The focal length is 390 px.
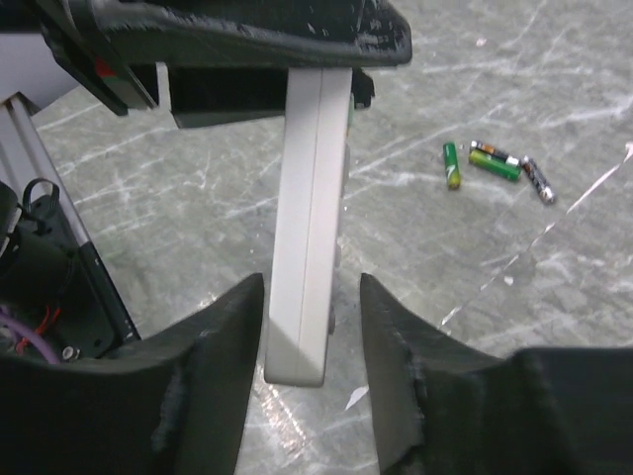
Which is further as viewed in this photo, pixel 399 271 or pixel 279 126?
pixel 279 126

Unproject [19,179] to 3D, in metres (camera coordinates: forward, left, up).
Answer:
(0.431, 0.341, 0.062)

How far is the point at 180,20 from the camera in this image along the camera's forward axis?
9.2cm

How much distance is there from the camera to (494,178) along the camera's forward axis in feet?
1.080

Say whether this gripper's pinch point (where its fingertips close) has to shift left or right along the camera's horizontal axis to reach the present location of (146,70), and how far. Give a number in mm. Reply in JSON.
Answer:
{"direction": "left", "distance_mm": 48}

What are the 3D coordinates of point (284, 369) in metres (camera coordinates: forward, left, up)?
(0.122, 0.012, -0.042)

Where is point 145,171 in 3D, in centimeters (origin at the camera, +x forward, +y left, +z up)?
(40.6, 18.7, 6.7)

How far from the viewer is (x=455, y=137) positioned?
355 mm

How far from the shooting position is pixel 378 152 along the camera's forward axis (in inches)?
14.27

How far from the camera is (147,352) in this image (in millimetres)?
76

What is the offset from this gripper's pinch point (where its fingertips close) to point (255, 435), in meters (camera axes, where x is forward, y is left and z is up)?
(0.127, 0.044, -0.125)

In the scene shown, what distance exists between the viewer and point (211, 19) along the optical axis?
3.72 inches

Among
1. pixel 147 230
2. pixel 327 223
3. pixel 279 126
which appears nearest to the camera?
pixel 327 223

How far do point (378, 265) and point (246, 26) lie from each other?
23.9 cm

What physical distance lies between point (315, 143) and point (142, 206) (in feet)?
1.056

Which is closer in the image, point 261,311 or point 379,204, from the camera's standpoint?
point 261,311

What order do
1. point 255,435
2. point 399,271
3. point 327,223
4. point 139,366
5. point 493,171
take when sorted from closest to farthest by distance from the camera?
point 139,366
point 327,223
point 255,435
point 399,271
point 493,171

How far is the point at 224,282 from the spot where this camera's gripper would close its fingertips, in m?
0.202

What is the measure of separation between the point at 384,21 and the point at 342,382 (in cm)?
23.9

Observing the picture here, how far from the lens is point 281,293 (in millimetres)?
122

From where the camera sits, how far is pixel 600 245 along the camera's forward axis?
289mm

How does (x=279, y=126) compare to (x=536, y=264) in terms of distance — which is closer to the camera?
(x=536, y=264)

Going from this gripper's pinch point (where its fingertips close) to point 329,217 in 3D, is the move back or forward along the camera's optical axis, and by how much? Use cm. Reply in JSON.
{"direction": "back", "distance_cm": 3.0}

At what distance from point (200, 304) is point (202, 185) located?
0.399ft

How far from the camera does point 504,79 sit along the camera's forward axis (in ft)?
1.222

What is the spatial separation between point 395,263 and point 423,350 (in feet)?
0.782

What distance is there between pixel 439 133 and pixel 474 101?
1.93 inches
